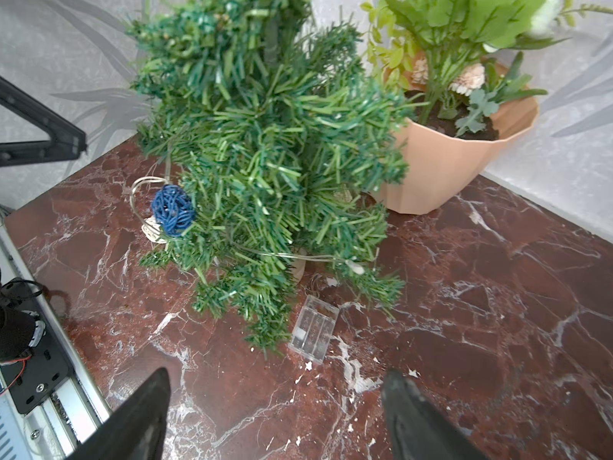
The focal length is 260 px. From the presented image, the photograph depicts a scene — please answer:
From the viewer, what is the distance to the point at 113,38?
19.23 inches

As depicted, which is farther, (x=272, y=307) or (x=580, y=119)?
(x=580, y=119)

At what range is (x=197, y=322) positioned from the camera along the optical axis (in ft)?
1.239

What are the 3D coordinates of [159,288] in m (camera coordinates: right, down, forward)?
(-0.242, 0.090, 0.396)

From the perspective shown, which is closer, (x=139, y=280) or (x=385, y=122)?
(x=385, y=122)

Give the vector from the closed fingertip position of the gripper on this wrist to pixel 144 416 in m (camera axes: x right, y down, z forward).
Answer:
(-0.036, 0.000, -0.024)

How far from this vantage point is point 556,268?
18.78 inches

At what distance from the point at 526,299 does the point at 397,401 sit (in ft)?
1.560

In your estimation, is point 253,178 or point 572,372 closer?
point 253,178

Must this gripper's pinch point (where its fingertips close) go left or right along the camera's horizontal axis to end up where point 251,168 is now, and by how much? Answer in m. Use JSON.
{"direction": "left", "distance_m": 0.020}

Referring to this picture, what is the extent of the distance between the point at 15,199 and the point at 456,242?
2.922 ft

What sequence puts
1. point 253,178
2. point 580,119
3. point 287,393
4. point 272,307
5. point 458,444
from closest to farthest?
1. point 458,444
2. point 253,178
3. point 272,307
4. point 287,393
5. point 580,119

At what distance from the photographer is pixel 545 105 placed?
48.3cm

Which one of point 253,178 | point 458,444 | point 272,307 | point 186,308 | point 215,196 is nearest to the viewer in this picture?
point 458,444

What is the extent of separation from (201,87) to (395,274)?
0.398 metres

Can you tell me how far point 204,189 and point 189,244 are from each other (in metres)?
0.039

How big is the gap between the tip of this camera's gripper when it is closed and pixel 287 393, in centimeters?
29.7

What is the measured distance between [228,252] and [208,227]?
0.106 ft

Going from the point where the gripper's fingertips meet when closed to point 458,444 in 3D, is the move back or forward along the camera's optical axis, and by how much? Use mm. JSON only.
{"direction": "back", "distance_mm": 28}

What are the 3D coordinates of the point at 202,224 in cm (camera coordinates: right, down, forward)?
(-7.1, -0.3, 16.8)

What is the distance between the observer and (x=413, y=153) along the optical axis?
1.239ft

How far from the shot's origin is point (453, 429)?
7.1 centimetres

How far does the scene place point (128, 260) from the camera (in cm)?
41.3

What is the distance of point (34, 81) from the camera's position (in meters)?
0.420

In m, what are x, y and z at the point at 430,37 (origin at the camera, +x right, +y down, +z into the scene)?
(0.149, -0.219, 0.339)

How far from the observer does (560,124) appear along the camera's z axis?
1.598 ft

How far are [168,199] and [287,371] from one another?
291 mm
